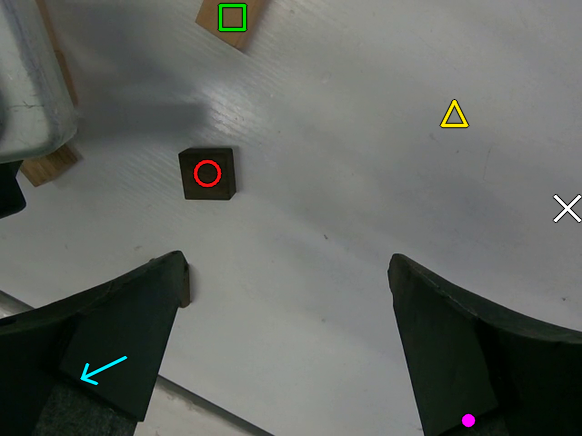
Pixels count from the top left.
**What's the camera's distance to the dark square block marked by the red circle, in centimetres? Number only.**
21.7

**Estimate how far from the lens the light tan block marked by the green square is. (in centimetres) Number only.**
18.2

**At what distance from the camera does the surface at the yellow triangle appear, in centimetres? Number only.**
20.0

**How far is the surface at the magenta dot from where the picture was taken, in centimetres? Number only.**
7.9

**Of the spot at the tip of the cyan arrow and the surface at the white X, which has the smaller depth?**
spot at the tip of the cyan arrow

